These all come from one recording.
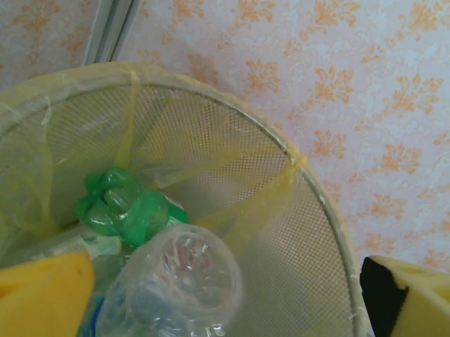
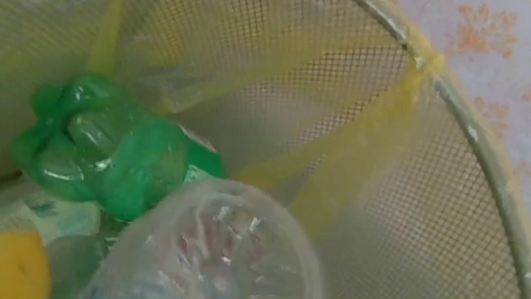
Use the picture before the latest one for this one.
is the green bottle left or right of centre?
Left.
